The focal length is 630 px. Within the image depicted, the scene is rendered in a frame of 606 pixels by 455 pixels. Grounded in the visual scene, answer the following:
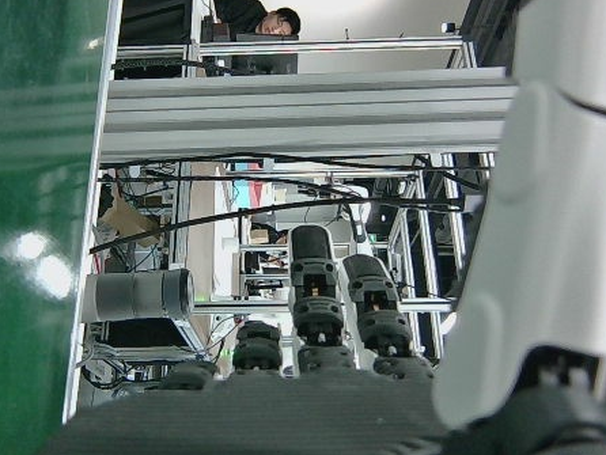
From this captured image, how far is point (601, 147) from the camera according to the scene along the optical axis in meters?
0.105

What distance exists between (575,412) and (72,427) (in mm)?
91

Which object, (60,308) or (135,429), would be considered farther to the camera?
(60,308)

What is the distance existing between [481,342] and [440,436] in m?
0.026

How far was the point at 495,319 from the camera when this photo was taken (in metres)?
0.107

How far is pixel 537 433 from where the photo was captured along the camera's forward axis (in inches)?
3.91

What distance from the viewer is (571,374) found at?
103mm

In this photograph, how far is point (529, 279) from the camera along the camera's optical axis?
104mm

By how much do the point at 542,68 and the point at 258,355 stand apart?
181 mm

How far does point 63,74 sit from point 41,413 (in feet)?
0.471

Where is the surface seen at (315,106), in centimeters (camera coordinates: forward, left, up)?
(48.5, -1.0, 9.3)

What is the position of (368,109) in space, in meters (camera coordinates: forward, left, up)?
(0.484, -0.050, 0.090)

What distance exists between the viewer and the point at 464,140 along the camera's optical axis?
0.490 metres

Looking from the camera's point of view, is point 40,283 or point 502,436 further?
point 40,283

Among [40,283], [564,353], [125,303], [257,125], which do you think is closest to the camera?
[564,353]

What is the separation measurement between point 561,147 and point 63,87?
22.7 centimetres

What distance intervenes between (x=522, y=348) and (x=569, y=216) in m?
0.022

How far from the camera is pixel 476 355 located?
0.360ft

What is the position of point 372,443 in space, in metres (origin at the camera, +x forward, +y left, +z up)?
(0.118, -0.013, -0.040)

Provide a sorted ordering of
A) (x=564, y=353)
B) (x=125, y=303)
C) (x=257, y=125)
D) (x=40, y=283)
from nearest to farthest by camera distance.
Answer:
(x=564, y=353) < (x=40, y=283) < (x=257, y=125) < (x=125, y=303)

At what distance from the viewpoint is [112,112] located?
0.477 m

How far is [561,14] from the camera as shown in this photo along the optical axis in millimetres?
108
